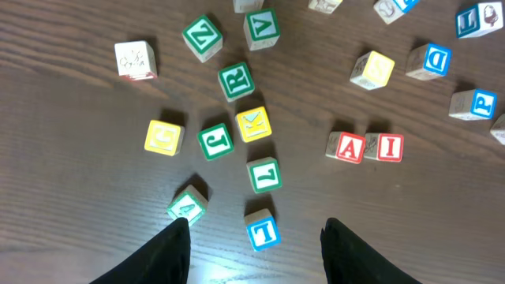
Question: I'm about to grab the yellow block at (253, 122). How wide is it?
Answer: 31 millimetres

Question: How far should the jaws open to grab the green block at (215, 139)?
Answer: 29 millimetres

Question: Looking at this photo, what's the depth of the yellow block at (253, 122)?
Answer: 261 millimetres

